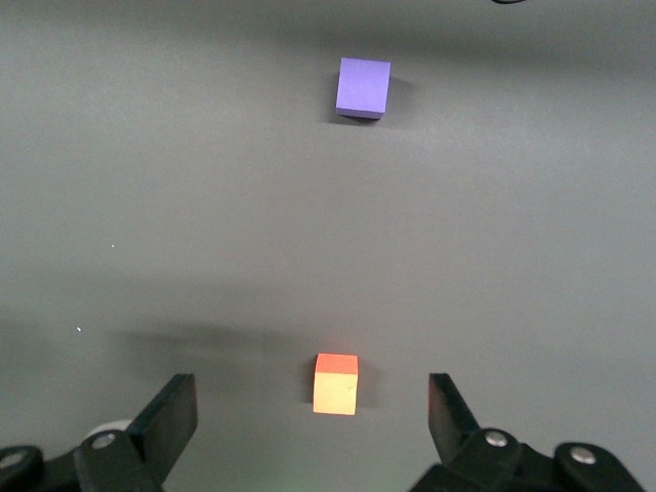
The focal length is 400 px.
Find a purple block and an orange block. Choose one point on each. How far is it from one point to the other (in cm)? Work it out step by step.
Purple block: pixel (363, 87), depth ≈ 48.8 cm
Orange block: pixel (335, 384), depth ≈ 55.7 cm
Offset across the image ≈ 39.2 cm
Depth offset = 55.7 - 48.8 = 6.9 cm
Straight-line distance = √(offset across the image² + depth offset²) = √(39.2² + 6.9²) = 39.8 cm
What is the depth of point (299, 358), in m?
0.616
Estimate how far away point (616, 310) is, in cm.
58.0
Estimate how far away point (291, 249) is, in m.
0.586
